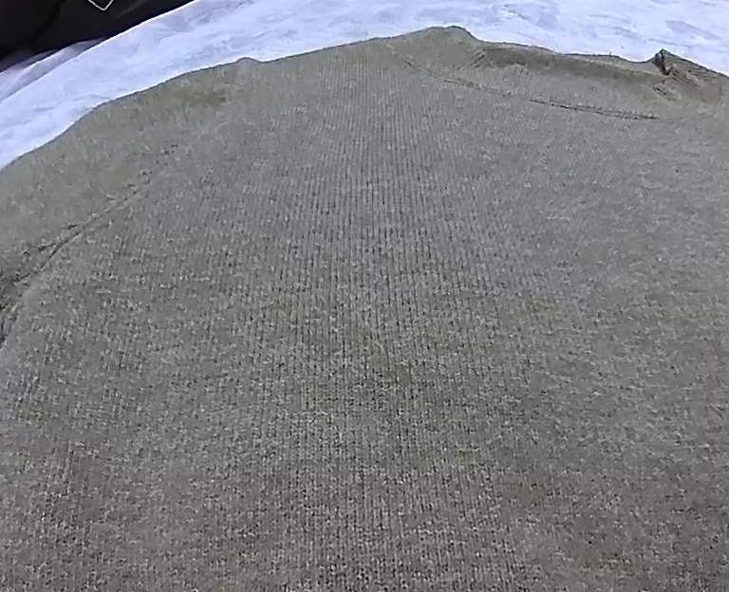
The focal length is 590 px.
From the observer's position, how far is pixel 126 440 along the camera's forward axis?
0.407 ft

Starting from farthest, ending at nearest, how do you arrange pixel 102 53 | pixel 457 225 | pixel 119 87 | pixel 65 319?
pixel 102 53 → pixel 119 87 → pixel 457 225 → pixel 65 319

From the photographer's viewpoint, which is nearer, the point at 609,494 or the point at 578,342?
the point at 609,494

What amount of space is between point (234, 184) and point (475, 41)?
0.561 feet

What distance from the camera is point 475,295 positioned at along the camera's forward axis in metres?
0.153

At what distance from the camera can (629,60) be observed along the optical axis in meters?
0.308

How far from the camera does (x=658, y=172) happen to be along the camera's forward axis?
0.209 m

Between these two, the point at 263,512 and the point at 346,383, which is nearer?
the point at 263,512

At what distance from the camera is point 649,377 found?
12.9 cm

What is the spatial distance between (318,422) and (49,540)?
0.214 ft

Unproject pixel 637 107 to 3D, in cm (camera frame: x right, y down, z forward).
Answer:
(12.6, -9.8, 25.3)

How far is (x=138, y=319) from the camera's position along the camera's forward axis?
15.3 centimetres

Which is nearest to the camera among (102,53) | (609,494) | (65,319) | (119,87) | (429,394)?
(609,494)

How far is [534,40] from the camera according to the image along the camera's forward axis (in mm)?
321

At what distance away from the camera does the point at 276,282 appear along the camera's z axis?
16.1cm

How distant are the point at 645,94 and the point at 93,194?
0.259 meters

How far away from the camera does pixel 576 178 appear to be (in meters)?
0.203

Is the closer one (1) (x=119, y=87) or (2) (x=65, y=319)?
(2) (x=65, y=319)

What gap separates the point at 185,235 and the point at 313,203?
0.042 m

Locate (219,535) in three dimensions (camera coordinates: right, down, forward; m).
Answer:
(-0.029, 0.046, 0.106)

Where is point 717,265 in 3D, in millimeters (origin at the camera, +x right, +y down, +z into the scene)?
(111, -16, 165)

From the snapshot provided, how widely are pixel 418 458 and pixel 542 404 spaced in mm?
31

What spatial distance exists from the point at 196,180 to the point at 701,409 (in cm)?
17.7
